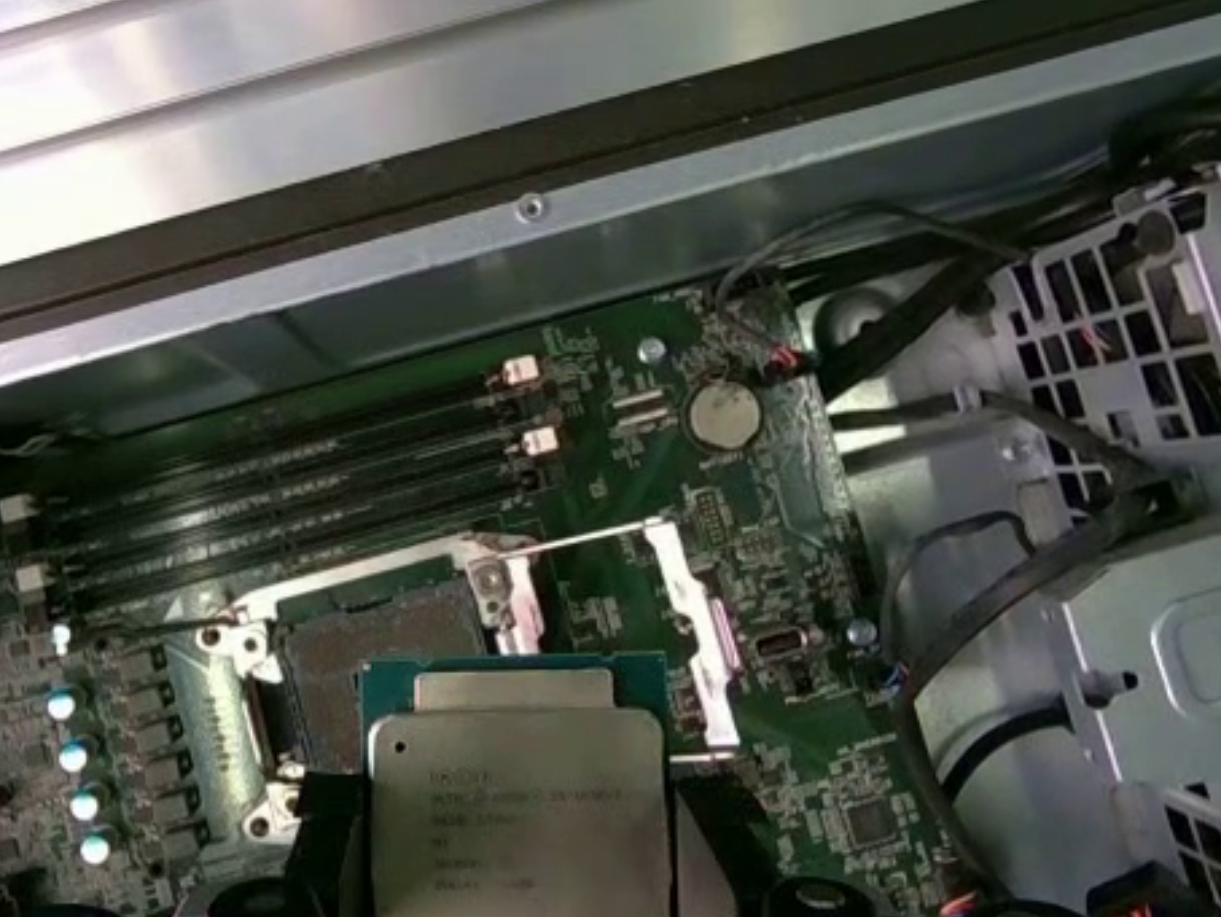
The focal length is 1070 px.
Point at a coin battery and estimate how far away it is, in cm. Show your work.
Position in the image: (724, 412)
Opposite edges: (691, 399), (756, 431)
Apparent span = sqrt((756 - 691)^2 + (431 - 399)^2) = 72 px
Physical span ≈ 2.1 cm
Distance = focal length * physical span / apparent span = 1070 * 2.1 / 72 = 31.2 cm
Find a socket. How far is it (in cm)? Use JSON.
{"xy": [359, 638], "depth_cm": 30.5}
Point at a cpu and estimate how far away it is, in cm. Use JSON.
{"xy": [517, 821], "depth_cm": 15.0}
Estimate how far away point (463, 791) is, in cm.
15.0
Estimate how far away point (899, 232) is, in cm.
31.3
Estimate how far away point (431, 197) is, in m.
0.167
